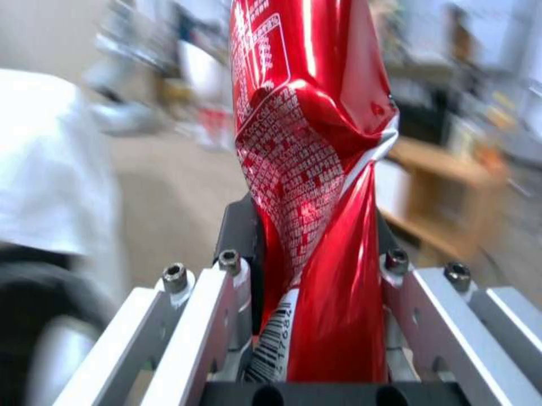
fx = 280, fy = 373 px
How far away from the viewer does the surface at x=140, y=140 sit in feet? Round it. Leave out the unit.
9
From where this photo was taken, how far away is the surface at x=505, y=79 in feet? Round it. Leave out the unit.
10
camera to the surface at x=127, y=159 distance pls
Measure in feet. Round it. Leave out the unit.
8
